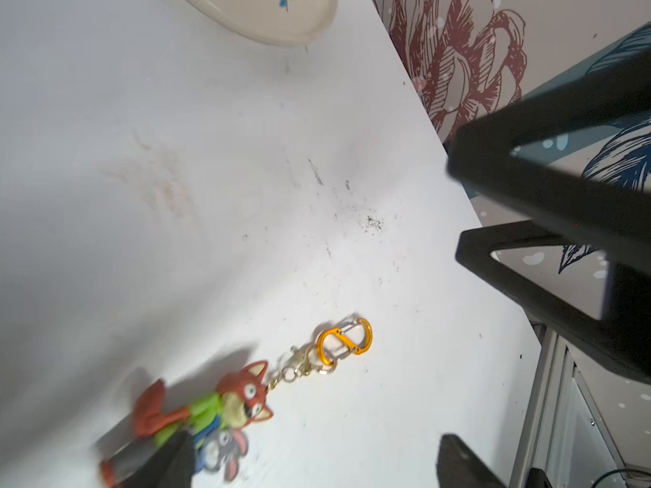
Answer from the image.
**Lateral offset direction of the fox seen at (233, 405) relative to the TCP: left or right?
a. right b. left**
b

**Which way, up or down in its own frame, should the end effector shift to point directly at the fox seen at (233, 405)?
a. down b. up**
a

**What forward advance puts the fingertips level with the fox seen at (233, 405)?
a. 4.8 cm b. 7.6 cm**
a

